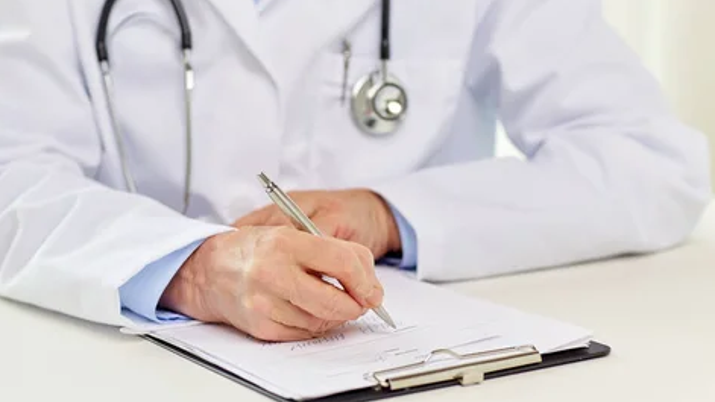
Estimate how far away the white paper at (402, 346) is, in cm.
139.5
